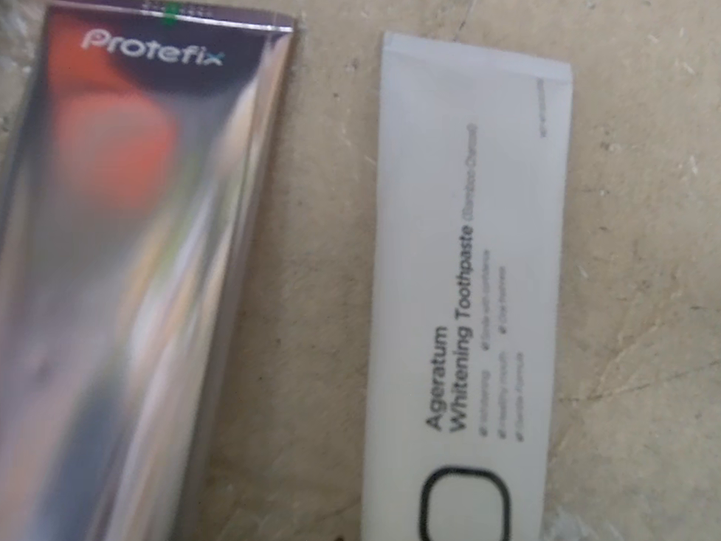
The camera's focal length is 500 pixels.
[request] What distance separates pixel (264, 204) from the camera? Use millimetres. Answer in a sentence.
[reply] Pixel (264, 204) sits 120mm from the camera.
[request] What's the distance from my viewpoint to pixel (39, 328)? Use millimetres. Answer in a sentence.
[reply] The z-distance from the camera to pixel (39, 328) is 96mm.
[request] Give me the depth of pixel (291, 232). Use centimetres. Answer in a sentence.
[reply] Looking through the camera, pixel (291, 232) is about 11.8cm away.
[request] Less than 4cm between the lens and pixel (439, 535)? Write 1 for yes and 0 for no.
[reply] 0
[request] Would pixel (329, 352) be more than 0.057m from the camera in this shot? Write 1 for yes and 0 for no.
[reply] 1
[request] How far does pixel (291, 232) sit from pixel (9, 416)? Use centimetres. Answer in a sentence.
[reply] Between pixel (9, 416) and pixel (291, 232), the distance is 5.8cm.
